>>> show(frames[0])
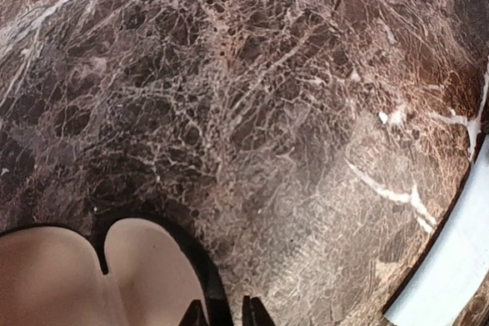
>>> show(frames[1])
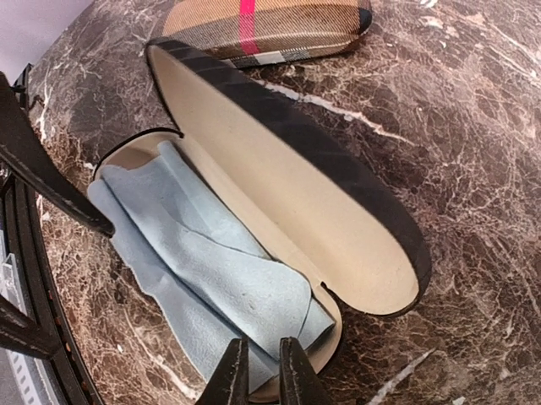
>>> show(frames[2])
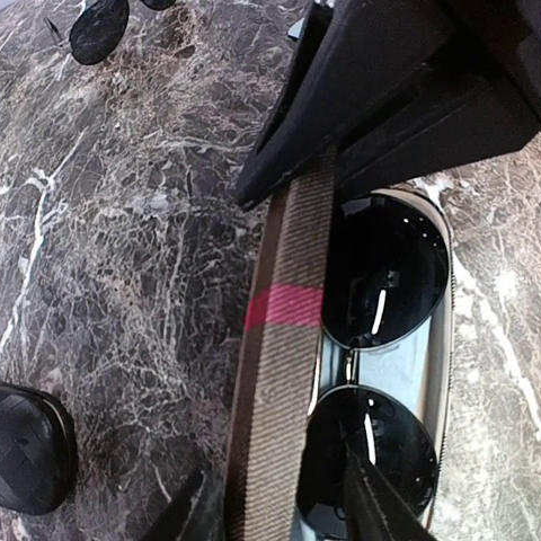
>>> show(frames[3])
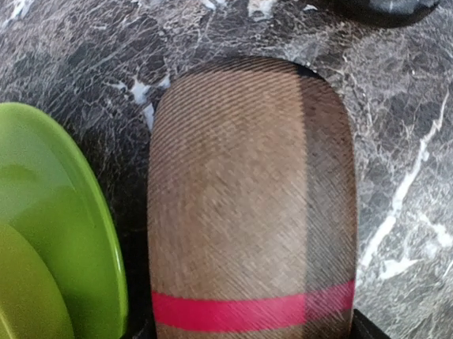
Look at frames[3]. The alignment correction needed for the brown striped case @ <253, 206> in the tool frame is 1mm left and 55mm up.
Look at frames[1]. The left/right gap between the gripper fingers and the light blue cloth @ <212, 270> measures 23mm left.
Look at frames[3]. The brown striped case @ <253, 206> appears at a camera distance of 67mm.
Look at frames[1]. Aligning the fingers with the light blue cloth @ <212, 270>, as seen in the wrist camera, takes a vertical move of 6mm up.
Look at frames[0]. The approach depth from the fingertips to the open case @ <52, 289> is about 9mm.
